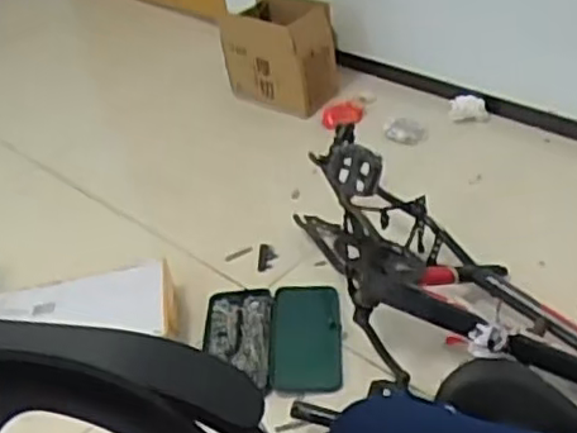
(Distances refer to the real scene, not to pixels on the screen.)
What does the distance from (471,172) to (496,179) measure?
60 millimetres

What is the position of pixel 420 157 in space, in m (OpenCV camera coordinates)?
(0.307, -0.136, 1.781)

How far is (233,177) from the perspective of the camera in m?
1.909

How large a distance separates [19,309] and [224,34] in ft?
2.679

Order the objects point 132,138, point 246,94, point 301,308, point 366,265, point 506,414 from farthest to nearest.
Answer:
point 246,94
point 132,138
point 301,308
point 366,265
point 506,414

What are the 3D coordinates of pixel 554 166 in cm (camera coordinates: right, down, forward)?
(60.0, -11.3, 170.9)

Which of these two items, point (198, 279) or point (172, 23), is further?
point (172, 23)

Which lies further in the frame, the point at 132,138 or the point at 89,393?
the point at 132,138

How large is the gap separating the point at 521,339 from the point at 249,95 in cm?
105.5

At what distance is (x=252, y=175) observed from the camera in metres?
1.923

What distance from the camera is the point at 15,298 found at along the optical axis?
143.4 cm

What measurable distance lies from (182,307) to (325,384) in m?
0.341

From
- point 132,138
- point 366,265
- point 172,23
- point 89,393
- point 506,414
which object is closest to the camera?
point 89,393

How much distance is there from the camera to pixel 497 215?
161.8cm

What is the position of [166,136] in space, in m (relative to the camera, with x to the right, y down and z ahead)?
(-0.277, -0.184, 1.810)

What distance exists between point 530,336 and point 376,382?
26.7cm

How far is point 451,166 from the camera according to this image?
5.814ft

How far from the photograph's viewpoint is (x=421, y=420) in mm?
581

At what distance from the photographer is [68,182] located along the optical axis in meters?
1.857

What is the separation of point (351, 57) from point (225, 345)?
104.8 cm

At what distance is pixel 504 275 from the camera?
1.410 metres

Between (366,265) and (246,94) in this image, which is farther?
(246,94)

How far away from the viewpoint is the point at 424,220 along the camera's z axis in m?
1.454
